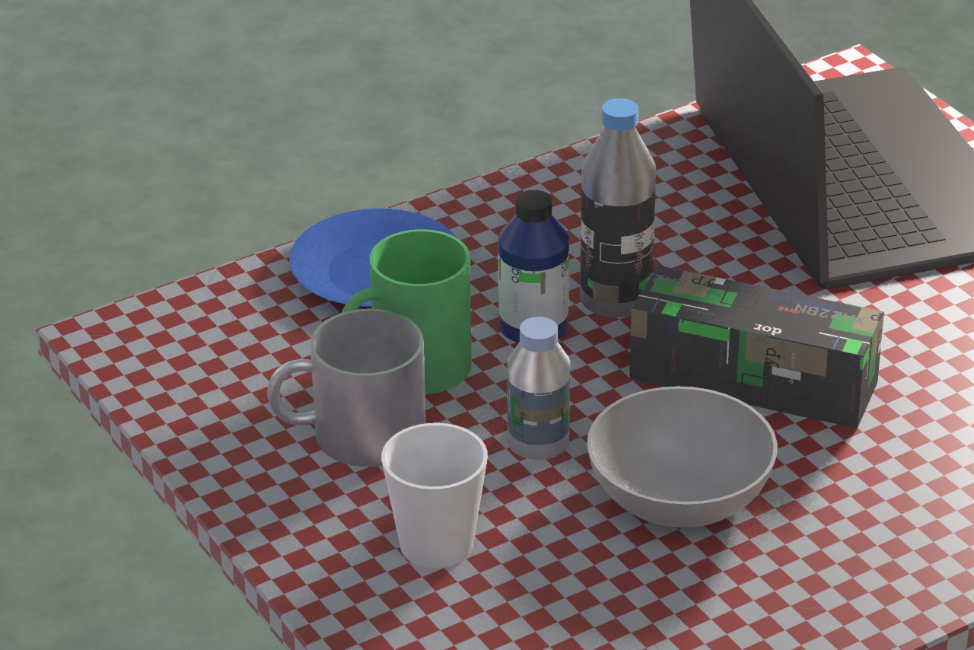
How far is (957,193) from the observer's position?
2.551 m

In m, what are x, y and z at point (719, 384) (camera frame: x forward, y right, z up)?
(2.318, 0.191, -0.049)

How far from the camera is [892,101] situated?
2.681m

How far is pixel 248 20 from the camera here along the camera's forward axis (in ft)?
13.740

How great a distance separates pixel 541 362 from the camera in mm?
2216

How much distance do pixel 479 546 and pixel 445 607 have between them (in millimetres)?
74

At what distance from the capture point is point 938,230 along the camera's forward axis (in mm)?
2502

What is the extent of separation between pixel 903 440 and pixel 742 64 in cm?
41.1

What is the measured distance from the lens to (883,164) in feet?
8.499

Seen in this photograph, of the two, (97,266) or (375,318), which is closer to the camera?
(375,318)

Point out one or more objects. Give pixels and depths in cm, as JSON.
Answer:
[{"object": "mug", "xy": [359, 383], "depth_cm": 220.9}, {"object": "bottle", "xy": [616, 214], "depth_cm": 235.8}]

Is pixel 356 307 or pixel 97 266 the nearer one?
pixel 356 307

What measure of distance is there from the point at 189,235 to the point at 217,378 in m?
1.393

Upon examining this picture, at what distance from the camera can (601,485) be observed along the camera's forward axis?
2.185m

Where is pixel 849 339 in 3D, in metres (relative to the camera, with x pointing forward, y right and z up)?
(2.268, 0.291, -0.011)

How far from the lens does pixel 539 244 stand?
2.337 m

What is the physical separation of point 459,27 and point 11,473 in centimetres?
116.7

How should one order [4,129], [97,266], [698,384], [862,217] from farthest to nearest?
[4,129] > [97,266] > [862,217] > [698,384]
